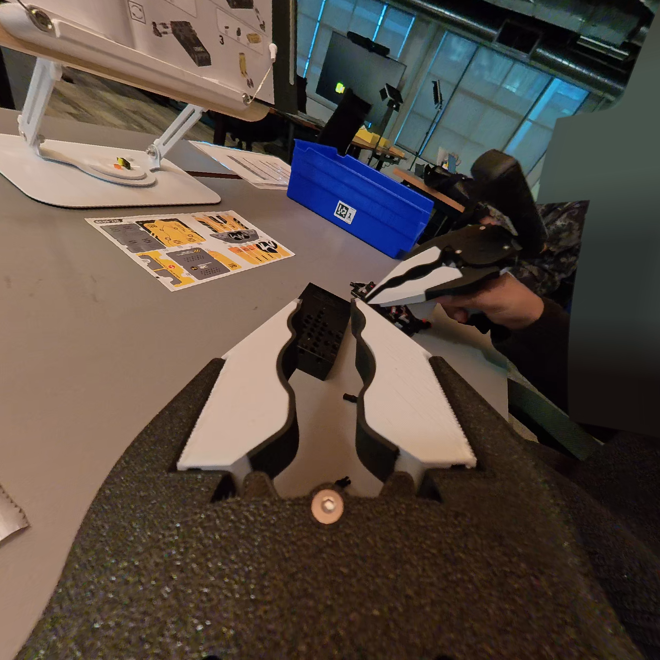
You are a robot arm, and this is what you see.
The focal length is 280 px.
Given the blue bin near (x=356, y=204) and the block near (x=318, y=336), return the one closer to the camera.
the block
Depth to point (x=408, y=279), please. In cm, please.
approx. 32.5 cm
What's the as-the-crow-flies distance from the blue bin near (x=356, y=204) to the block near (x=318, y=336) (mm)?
approx. 383 mm
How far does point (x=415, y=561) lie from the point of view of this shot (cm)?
approx. 4.5 cm
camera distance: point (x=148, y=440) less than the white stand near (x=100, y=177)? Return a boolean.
true
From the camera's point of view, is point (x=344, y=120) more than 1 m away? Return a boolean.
true
